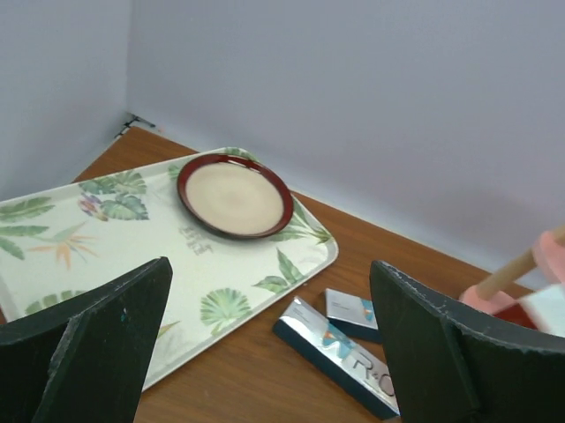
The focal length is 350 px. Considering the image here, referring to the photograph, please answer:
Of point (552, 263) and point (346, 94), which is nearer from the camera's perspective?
point (552, 263)

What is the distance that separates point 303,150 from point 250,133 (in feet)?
0.356

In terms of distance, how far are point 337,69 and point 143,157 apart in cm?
36.8

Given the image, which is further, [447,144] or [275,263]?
[447,144]

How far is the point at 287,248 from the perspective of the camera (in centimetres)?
57.1

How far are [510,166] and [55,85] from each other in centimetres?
74.3

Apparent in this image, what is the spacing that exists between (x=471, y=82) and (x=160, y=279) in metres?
0.581

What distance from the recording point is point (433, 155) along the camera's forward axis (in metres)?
0.632

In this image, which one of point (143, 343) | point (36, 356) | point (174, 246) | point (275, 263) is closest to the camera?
point (36, 356)

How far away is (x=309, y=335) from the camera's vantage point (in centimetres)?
44.0

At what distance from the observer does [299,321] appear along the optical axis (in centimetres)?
44.8

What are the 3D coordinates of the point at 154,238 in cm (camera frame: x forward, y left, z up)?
(49.3, 19.3, -3.5)

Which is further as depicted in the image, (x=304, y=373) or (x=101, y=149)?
(x=101, y=149)

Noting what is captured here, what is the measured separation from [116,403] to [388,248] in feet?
2.048

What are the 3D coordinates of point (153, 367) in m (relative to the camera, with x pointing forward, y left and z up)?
(0.382, 0.151, -0.171)

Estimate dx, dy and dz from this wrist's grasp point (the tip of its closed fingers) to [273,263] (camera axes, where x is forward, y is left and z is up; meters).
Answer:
(0.391, 0.015, -0.053)

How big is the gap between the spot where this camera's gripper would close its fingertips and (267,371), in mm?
332

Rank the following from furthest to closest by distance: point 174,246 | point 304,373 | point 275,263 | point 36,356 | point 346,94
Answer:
point 346,94 > point 275,263 > point 174,246 > point 304,373 > point 36,356

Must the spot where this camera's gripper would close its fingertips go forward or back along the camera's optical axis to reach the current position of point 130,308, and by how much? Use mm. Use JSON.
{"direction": "back", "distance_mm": 38}

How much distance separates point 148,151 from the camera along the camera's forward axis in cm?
62.2

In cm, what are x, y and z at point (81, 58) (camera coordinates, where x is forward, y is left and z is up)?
(49.5, 30.1, 22.7)

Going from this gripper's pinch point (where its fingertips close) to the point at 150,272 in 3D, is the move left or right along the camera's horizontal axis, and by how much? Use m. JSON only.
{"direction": "left", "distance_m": 0.043}

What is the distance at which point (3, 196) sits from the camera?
450mm

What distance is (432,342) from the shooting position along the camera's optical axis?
8.9 centimetres

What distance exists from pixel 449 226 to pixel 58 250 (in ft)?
2.295

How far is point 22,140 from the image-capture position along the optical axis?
445 mm

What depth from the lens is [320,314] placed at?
46.6cm
